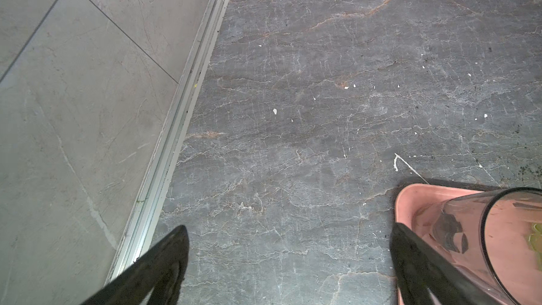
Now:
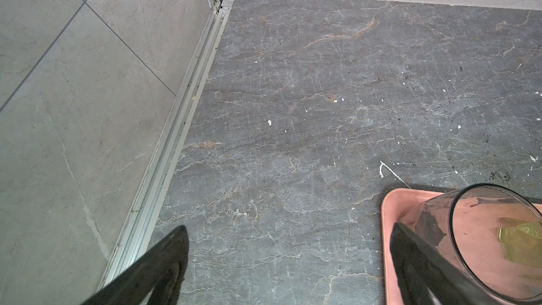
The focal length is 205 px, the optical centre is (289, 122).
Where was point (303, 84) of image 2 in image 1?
[311, 69]
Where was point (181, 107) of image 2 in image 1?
[183, 95]
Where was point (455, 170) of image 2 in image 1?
[479, 164]
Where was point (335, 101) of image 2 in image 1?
[346, 88]
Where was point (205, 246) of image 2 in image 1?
[210, 240]
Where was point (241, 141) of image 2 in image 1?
[245, 131]
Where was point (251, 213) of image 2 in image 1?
[255, 207]
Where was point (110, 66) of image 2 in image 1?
[104, 53]
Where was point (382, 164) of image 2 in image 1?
[397, 157]
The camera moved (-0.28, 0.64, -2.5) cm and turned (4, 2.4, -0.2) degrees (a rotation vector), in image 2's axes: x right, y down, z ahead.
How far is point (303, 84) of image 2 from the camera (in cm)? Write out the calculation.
Same point in image 1: (311, 69)
Lens distortion: small
Corrected for the turn = (311, 69) rotated by (-4, -2.4, 0.2) degrees = (302, 84)
Disparity in x = 302 − 303 = -1 px, too small to triangulate
Depth ≈ 40.7 cm
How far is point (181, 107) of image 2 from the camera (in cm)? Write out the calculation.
Same point in image 1: (183, 95)
Lens distortion: small
Corrected for the turn = (183, 95) rotated by (-4, -2.4, 0.2) degrees = (173, 109)
Disparity in x = 173 − 181 = -8 px, too small to triangulate
Depth ≈ 44.6 cm
